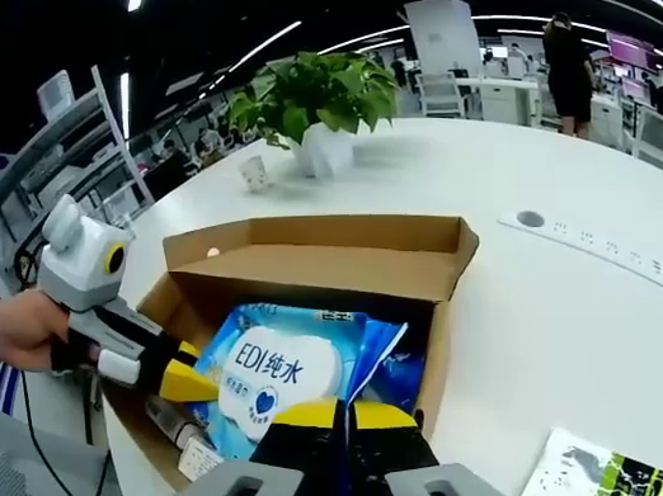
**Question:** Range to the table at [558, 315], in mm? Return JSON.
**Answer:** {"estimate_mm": 177}

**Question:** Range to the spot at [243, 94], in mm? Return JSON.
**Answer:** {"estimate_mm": 511}

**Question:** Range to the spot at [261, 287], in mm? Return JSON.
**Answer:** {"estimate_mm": 203}

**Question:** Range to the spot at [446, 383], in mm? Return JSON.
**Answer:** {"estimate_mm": 174}

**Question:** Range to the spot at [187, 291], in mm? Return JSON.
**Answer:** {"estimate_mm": 280}

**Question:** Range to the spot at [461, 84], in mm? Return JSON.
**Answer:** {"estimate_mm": 2403}

